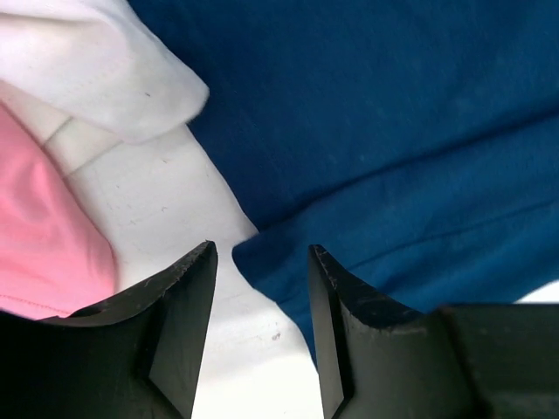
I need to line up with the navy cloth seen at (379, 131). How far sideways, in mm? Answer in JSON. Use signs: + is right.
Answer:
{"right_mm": 50}
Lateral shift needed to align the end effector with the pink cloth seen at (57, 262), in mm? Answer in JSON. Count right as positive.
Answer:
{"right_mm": -106}
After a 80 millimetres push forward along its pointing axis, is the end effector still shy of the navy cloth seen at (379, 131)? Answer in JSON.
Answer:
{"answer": false}
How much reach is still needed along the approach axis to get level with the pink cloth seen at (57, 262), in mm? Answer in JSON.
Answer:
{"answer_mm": 9}
